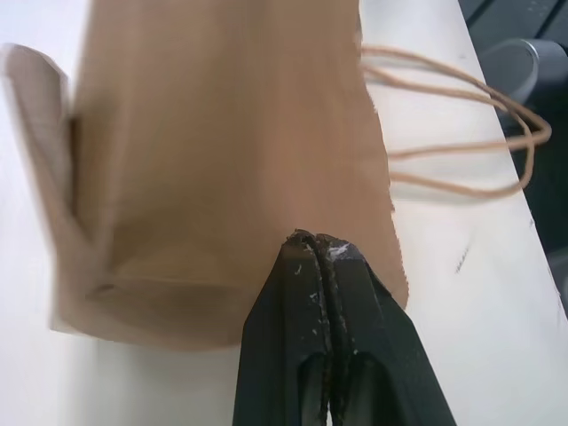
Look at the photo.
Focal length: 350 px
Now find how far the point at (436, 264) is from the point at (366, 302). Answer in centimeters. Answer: Approximately 12.0 centimetres
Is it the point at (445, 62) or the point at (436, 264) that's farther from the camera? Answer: The point at (445, 62)
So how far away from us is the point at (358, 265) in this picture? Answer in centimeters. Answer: Approximately 7.4 centimetres
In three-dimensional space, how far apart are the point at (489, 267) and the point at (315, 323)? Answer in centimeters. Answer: Approximately 14.7 centimetres
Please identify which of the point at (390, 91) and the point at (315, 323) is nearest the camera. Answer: The point at (315, 323)
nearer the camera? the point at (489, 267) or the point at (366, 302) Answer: The point at (366, 302)
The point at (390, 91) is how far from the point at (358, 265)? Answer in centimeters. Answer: Approximately 16.3 centimetres
